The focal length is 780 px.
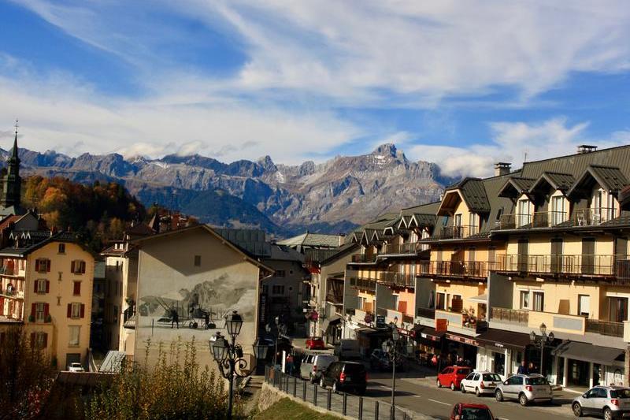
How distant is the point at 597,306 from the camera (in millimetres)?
43219

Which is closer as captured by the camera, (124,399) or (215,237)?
(124,399)

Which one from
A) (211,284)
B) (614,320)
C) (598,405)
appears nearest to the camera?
(598,405)

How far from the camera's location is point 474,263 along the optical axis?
56.3 meters

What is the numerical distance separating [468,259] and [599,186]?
53.0 feet

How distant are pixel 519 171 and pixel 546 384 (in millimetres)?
21513

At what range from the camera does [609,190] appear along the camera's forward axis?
4175 centimetres

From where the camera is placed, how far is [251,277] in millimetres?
60438

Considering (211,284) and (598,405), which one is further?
(211,284)

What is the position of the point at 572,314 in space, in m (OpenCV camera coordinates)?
(14.79, 6.03, 44.97)

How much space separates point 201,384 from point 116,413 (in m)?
3.16

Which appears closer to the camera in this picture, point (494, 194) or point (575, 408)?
point (575, 408)

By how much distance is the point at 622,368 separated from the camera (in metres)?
40.3

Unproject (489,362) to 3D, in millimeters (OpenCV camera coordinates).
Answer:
(12024, 10531, 53875)

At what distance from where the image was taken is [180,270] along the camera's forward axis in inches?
2346

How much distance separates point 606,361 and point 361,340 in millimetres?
39574

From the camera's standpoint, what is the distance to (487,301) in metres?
52.6

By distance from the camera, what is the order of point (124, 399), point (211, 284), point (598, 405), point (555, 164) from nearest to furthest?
point (124, 399), point (598, 405), point (555, 164), point (211, 284)

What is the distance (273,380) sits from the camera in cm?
4462

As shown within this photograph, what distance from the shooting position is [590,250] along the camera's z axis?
43750 mm

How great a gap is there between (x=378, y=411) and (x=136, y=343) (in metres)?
31.4

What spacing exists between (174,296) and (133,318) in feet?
39.6

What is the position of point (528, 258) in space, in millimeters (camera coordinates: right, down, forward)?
(13526, 3100, 49625)
